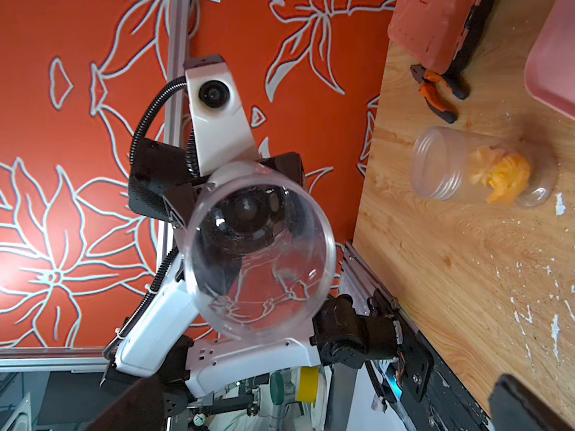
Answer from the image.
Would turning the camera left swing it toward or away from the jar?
Away from
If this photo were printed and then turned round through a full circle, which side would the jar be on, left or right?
Right
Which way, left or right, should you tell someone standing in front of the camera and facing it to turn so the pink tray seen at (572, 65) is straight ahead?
Left
